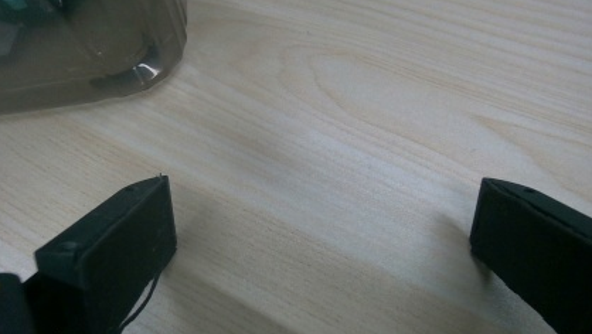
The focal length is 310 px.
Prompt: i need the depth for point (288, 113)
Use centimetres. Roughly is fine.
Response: 12 cm

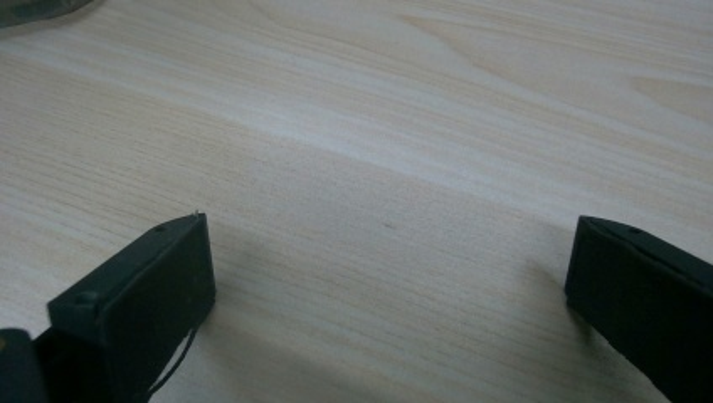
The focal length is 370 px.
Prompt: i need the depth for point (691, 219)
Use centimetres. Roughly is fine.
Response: 11 cm

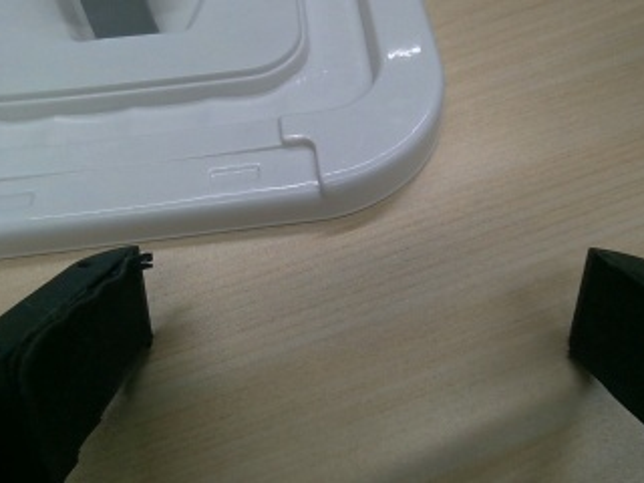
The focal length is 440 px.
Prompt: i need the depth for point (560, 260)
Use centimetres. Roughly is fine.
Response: 11 cm

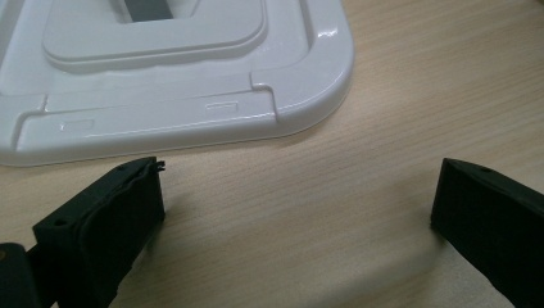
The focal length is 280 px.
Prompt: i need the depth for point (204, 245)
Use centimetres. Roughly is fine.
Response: 9 cm

